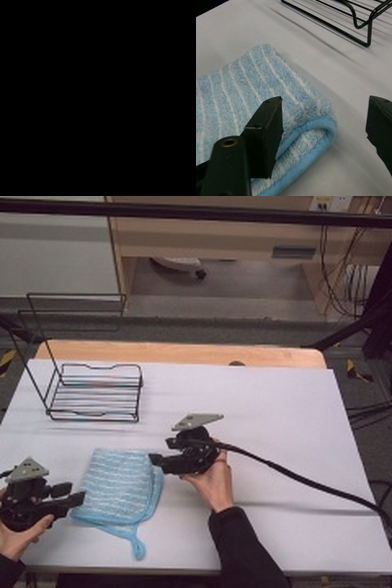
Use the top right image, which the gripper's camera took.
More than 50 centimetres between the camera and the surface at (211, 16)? No.
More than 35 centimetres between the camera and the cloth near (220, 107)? No.
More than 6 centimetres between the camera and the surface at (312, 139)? Yes.
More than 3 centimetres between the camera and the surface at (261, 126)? Yes.
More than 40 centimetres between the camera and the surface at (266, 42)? No.
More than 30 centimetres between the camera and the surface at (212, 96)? No.
